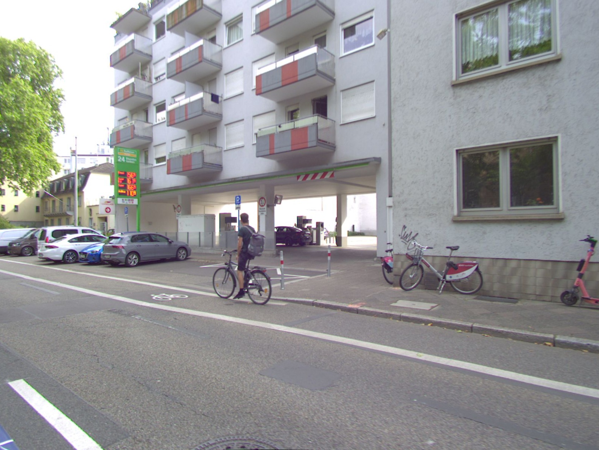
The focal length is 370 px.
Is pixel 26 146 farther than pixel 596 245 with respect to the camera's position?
Yes

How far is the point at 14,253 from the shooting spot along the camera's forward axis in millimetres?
23688

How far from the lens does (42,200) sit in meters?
65.2

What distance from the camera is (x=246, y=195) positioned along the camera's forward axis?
25.9 metres

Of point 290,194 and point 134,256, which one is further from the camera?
point 290,194

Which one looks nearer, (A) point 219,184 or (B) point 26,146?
(A) point 219,184

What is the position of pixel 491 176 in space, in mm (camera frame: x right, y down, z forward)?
(6608, -1626, 13478)

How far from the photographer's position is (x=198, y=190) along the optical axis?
22295 millimetres

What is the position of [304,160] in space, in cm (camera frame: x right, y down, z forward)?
(23, -289, 1722)

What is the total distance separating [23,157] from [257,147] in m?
41.4

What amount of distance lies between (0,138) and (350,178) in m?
45.3

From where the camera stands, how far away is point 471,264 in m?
7.89

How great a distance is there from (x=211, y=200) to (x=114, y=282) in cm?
1874

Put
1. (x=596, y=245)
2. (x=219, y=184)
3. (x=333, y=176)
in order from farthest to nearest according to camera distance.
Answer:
(x=219, y=184)
(x=333, y=176)
(x=596, y=245)

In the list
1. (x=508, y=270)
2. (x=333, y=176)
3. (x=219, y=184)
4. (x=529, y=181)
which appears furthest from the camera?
(x=219, y=184)

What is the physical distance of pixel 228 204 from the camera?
3356cm

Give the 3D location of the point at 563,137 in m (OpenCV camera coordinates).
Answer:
(4.83, -1.57, 7.25)

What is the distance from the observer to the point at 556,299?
730cm

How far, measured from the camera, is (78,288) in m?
9.63

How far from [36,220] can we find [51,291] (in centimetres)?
6892

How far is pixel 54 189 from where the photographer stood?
6241 centimetres

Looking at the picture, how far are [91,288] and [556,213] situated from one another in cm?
1086

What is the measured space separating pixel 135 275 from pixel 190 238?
10.7 m
